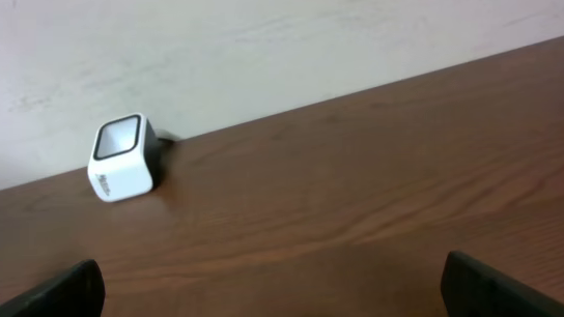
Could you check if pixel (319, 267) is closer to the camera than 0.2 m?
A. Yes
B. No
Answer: B.
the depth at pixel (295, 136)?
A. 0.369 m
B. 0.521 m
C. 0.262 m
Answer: B.
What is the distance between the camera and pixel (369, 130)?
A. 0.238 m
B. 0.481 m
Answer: B.
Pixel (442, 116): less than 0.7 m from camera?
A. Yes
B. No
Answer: A.
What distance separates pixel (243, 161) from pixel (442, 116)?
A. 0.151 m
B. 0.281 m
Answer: B.
